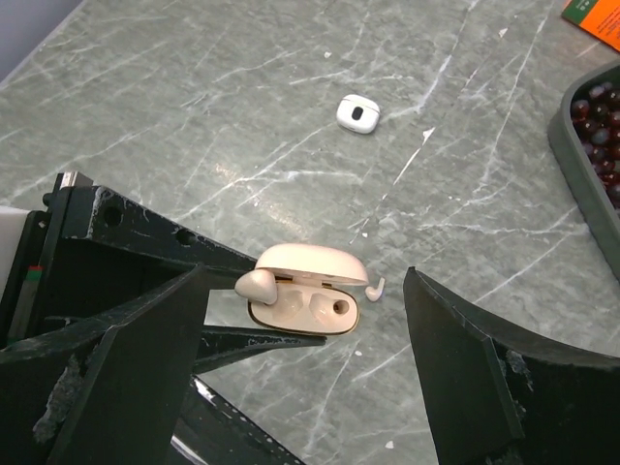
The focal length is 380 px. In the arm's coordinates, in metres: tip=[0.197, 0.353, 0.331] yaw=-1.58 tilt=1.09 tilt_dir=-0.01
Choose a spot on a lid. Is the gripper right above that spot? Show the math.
Lid: pixel (330, 265)
Where the gripper would land: (307, 284)
Error right in the picture ≈ 0.011 m
Error up in the picture ≈ 0.007 m
Picture right, in the arm's axes = (cos(yaw), sin(yaw)) = (cos(-1.58), sin(-1.58)) = (-0.009, -1.000)
Picture up, in the arm's axes = (-sin(yaw), cos(yaw)) = (1.000, -0.009)
Move = error right * picture right + error up * picture up = 0.011 * (-0.009, -1.000) + 0.007 * (1.000, -0.009) = (0.007, -0.011) m
Goal = tip + move = (0.197, 0.353) + (0.007, -0.011) = (0.204, 0.342) m
Distance to move = sqrt(0.007^2 + (-0.011)^2) = 0.013 m
Lined up (within 0.02 m)? 0.013 < 0.02, so yes
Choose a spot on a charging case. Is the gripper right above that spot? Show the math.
Charging case: pixel (308, 305)
Where the gripper would land: (307, 284)
Error right in the picture ≈ 0.001 m
Error up in the picture ≈ -0.010 m
Picture right, in the arm's axes = (cos(yaw), sin(yaw)) = (cos(-1.58), sin(-1.58)) = (-0.009, -1.000)
Picture up, in the arm's axes = (-sin(yaw), cos(yaw)) = (1.000, -0.009)
Move = error right * picture right + error up * picture up = 0.001 * (-0.009, -1.000) + (-0.010) * (1.000, -0.009) = (-0.010, -0.001) m
Goal = tip + move = (0.197, 0.353) + (-0.010, -0.001) = (0.187, 0.352) m
Distance to move = sqrt((-0.010)^2 + (-0.001)^2) = 0.010 m
Lined up (within 0.02 m)? 0.010 < 0.02, so yes
